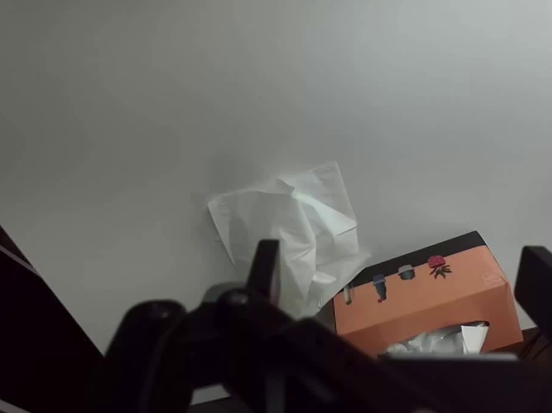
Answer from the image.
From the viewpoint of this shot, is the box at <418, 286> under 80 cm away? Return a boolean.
true
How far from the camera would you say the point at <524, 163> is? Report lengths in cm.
About 58.6 cm from the camera.
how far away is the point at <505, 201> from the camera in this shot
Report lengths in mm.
Depth: 617 mm.
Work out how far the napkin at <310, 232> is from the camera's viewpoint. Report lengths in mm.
I'd say 602 mm.
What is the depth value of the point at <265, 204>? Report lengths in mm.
Looks like 597 mm.
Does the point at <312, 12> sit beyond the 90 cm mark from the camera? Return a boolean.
false
